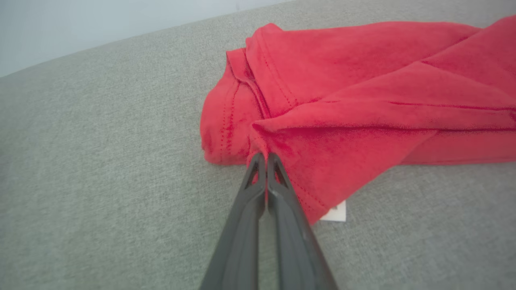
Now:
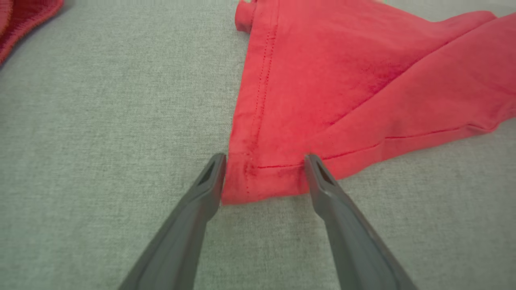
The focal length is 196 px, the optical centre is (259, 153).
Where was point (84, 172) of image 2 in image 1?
out of view
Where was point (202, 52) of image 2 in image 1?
[166, 243]
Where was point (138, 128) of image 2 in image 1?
out of view
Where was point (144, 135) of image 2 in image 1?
out of view
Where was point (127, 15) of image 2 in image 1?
[55, 188]
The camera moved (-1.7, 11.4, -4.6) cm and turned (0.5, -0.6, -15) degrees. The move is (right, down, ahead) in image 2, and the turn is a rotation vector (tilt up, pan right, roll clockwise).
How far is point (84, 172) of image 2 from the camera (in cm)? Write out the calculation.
Same point in image 1: out of view, so can't triangulate
Estimated depth ≈ 10.8 cm
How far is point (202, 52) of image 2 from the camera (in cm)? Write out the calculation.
Same point in image 1: (166, 243)
Lens distortion: small
Without the rotation = (166, 243) rotated by (-0.5, 0.6, 15) degrees = (148, 218)
Parallax in y = 218 - 52 = 166 px
Pixels from centre = 218 - 153 = 65 px
Depth = (focal length · move down - pixels from centre · move ahead) / parallax = (196 · 11.4 - 65 · (-4.6)) / 166 = (2234.4 - (-299)) / 166 = 2533.4 / 166 = 15.3 cm
